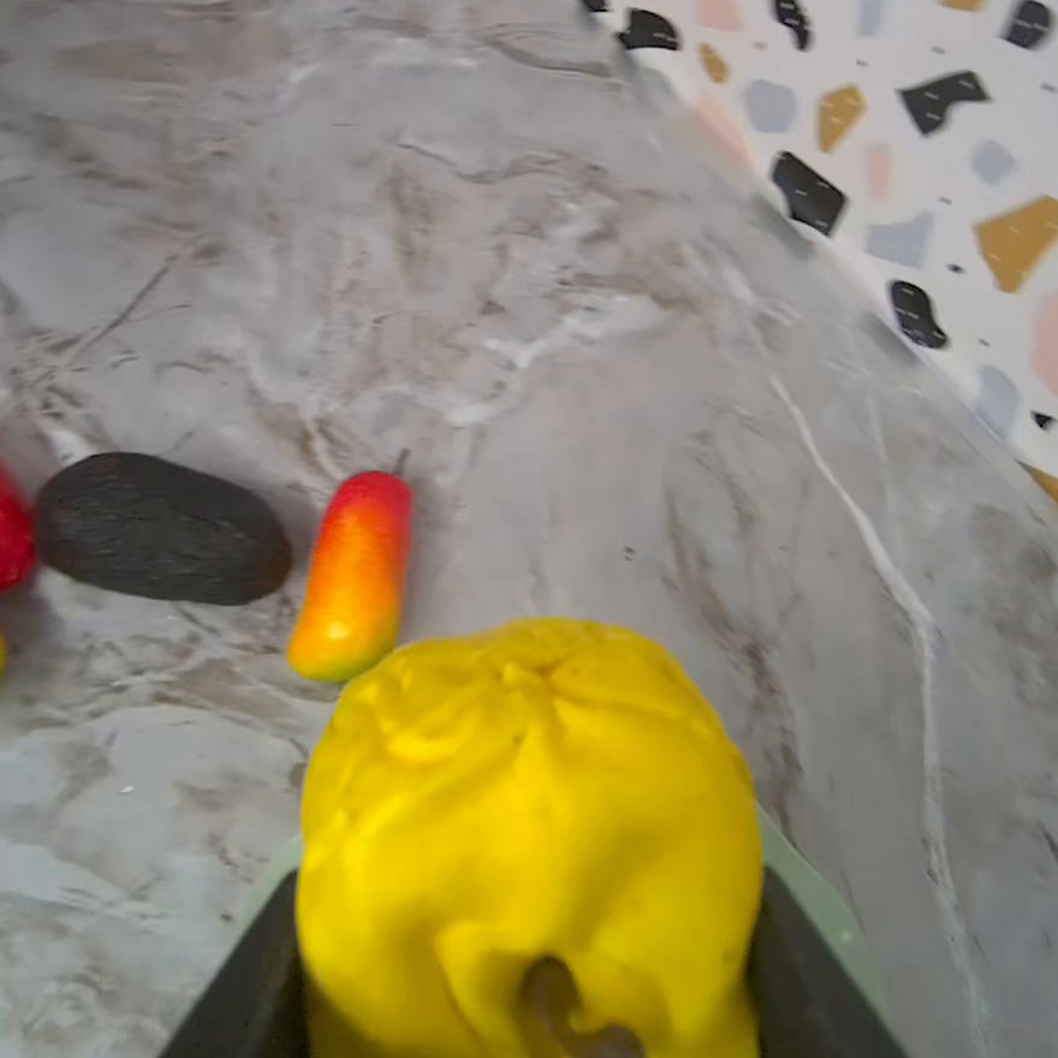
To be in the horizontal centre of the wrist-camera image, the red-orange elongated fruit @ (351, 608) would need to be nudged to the right.
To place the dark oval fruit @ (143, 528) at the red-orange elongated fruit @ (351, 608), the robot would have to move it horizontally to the right in the image.
